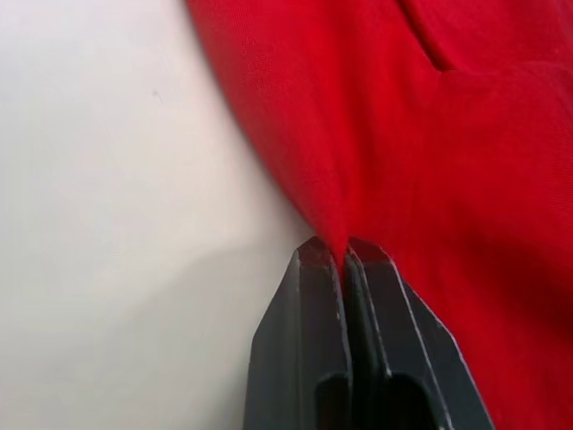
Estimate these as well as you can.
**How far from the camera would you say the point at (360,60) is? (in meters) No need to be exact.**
0.12

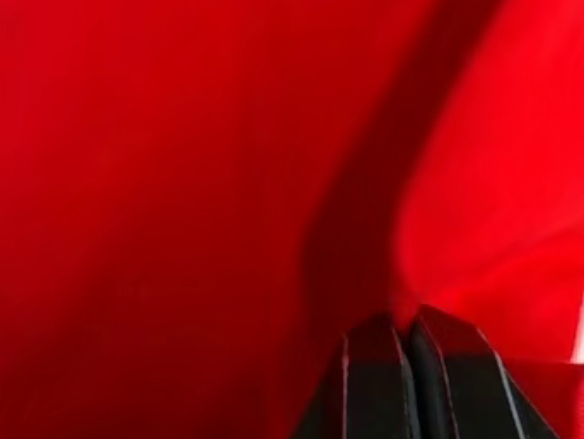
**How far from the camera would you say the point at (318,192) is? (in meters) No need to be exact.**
0.10

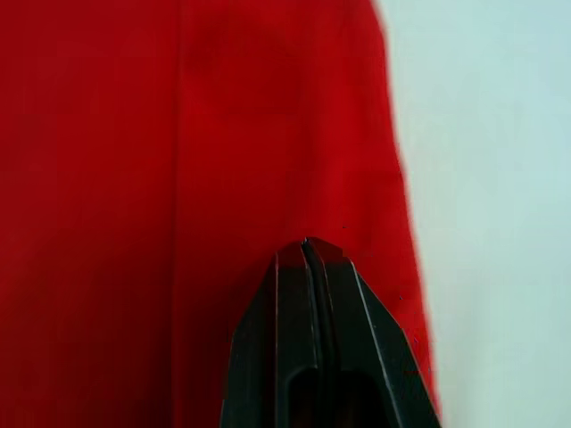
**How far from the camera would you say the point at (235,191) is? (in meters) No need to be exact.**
0.10

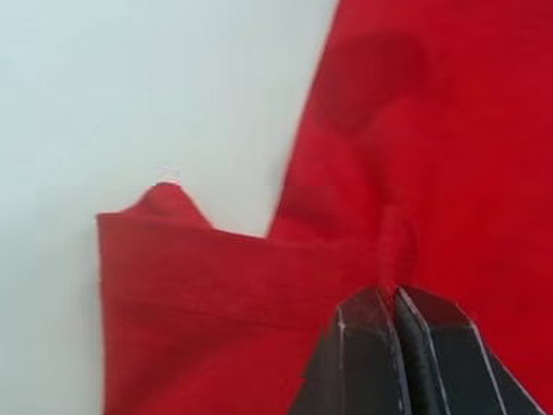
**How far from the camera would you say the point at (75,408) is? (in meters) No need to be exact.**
0.13

